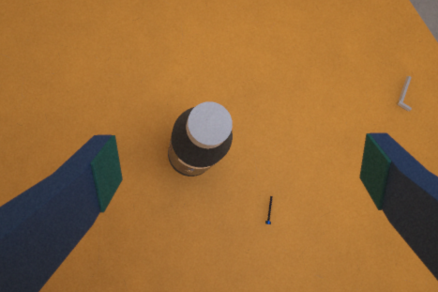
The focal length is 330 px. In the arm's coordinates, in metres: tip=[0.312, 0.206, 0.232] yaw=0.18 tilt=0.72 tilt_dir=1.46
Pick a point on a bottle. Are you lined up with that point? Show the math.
Bottle: at (203, 140)
Going straight down, the gripper lands at: (184, 192)
Error right in the picture ≈ 0.001 m
Error up in the picture ≈ 0.026 m
Picture right, in the arm's axes = (cos(yaw), sin(yaw)) = (cos(0.18), sin(0.18)) = (0.984, 0.179)
Picture up, in the arm's axes = (-sin(yaw), cos(yaw)) = (-0.179, 0.984)
Move = error right × picture right + error up × picture up = 0.001 × (0.984, 0.179) + 0.026 × (-0.179, 0.984) = (-0.004, 0.026) m
Goal = tip + move = (0.312, 0.206) + (-0.004, 0.026) = (0.308, 0.232) m
Distance to move = √((-0.004)² + 0.026²) = 0.026 m
Lined up (within 0.02 m)? 0.026 ≥ 0.02, so no
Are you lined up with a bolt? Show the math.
Bolt: at (268, 222)
Going straight down, the gripper lands at: (184, 192)
Error right in the picture ≈ 0.083 m
Error up in the picture ≈ -0.028 m
Picture right, in the arm's axes = (cos(yaw), sin(yaw)) = (cos(0.18), sin(0.18)) = (0.984, 0.179)
Picture up, in the arm's axes = (-sin(yaw), cos(yaw)) = (-0.179, 0.984)
Move = error right × picture right + error up × picture up = 0.083 × (0.984, 0.179) + (-0.028) × (-0.179, 0.984) = (0.087, -0.013) m
Goal = tip + move = (0.312, 0.206) + (0.087, -0.013) = (0.399, 0.193) m
Distance to move = √(0.087² + (-0.013)²) = 0.088 m
Lined up (within 0.02 m)? 0.088 ≥ 0.02, so no
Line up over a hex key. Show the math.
Hex key: at (402, 95)
Going straight down, the gripper lands at: (184, 192)
Error right in the picture ≈ 0.264 m
Error up in the picture ≈ 0.118 m
Picture right, in the arm's axes = (cos(yaw), sin(yaw)) = (cos(0.18), sin(0.18)) = (0.984, 0.179)
Picture up, in the arm's axes = (-sin(yaw), cos(yaw)) = (-0.179, 0.984)
Move = error right × picture right + error up × picture up = 0.264 × (0.984, 0.179) + 0.118 × (-0.179, 0.984) = (0.239, 0.163) m
Goal = tip + move = (0.312, 0.206) + (0.239, 0.163) = (0.551, 0.369) m
Distance to move = √(0.239² + 0.163²) = 0.289 m
Lined up before moving (within 0.02 m)? 0.289 ≥ 0.02, so no
